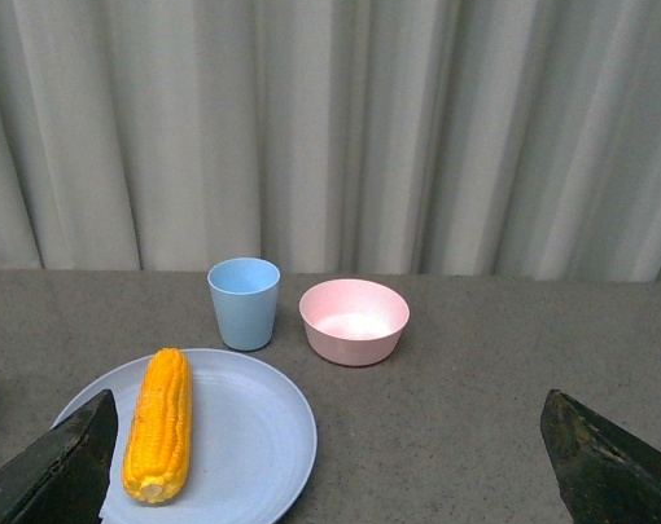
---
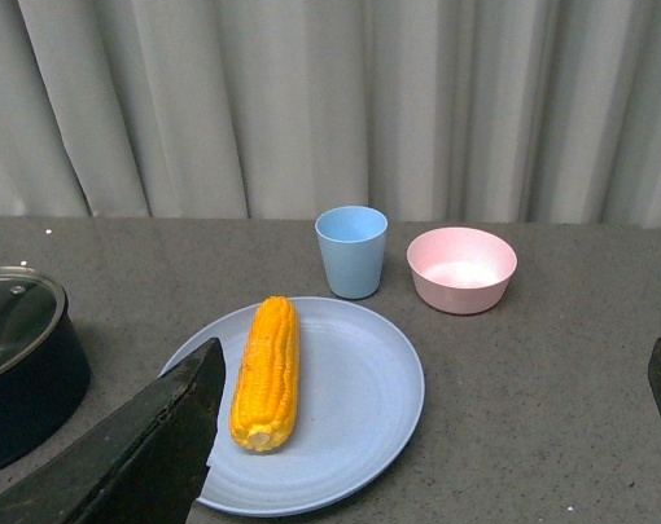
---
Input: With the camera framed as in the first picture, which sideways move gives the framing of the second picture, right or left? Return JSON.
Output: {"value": "left"}
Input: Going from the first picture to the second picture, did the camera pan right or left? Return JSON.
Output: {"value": "left"}
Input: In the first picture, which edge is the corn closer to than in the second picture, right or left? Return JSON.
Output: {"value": "left"}
